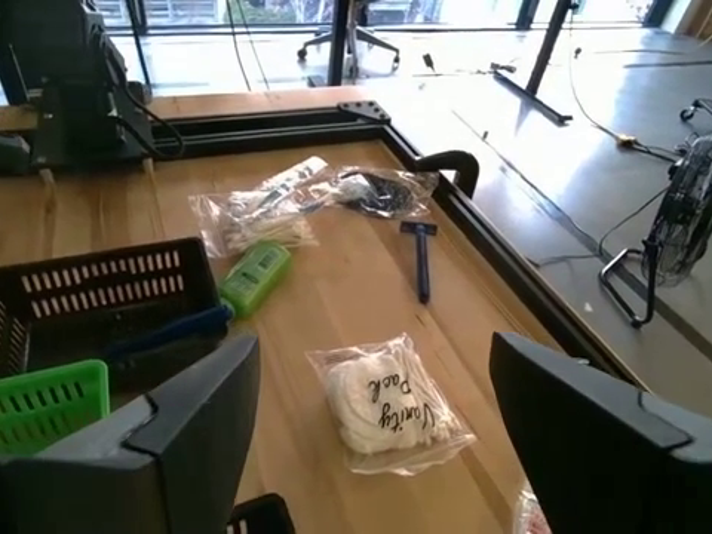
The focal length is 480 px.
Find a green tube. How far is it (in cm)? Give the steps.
Pixel: (251, 278)
Edge pixels: (236, 262), (270, 291)
Apparent size = √((270 − 236)² + (291 − 262)²) = 45 px
Physical size ≈ 3.9 cm
Distance = focal length × physical size ÷ apparent size = 480 × 3.9 ÷ 45 = 41.6 cm
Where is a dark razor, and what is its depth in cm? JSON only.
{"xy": [422, 255], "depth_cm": 47.2}
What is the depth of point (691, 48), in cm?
433.9
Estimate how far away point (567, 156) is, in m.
2.59
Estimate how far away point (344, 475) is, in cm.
31.5
